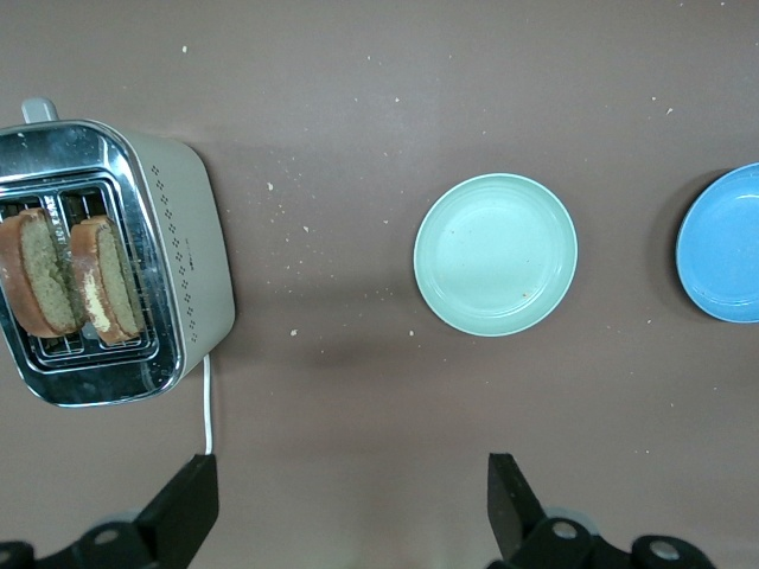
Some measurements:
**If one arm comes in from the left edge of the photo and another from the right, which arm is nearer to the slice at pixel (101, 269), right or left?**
Left.

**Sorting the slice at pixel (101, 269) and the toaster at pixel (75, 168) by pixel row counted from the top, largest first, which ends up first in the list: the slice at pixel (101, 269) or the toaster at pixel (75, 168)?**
The slice.

